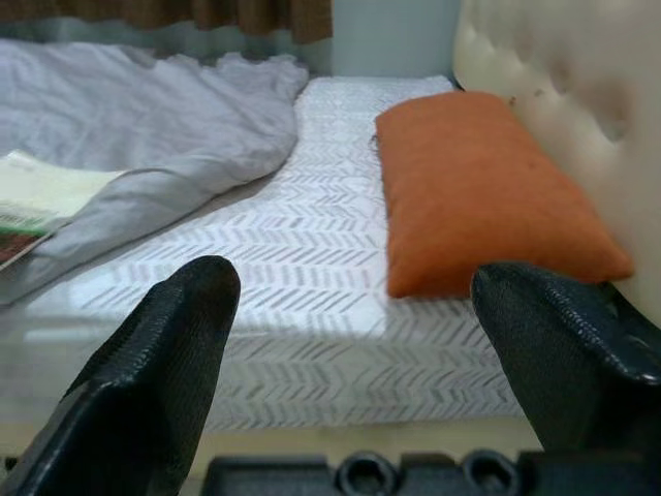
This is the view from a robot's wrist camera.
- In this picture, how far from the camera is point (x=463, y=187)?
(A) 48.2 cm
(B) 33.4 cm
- A
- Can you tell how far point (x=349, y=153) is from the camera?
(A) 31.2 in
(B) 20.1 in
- A
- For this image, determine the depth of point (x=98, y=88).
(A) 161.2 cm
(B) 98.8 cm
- B
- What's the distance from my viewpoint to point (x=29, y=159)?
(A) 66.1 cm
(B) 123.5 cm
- A
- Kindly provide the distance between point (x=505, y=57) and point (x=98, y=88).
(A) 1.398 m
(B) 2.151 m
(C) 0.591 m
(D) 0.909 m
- D
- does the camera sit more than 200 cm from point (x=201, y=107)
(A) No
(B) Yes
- A
